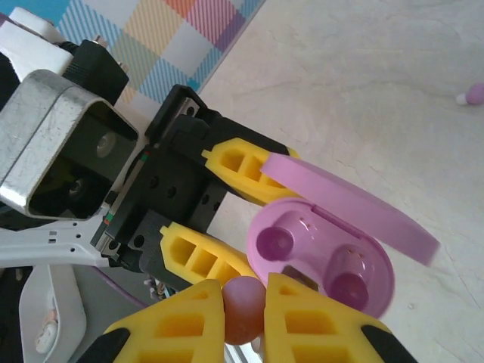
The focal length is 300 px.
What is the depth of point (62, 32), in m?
0.50
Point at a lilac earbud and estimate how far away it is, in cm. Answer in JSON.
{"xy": [474, 96], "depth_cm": 30.1}
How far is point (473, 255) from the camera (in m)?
0.28
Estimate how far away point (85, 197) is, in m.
0.11
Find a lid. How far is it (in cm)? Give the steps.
Position in the image: (352, 204)
Endpoints: (269, 158), (435, 252)
Size in pixels = √((435 − 269)² + (252 − 158)²) = 191 px
Real size ≈ 5.4 cm
Depth = focal length × real size ÷ size in pixels = 300 × 5.4 ÷ 191 = 8.5 cm
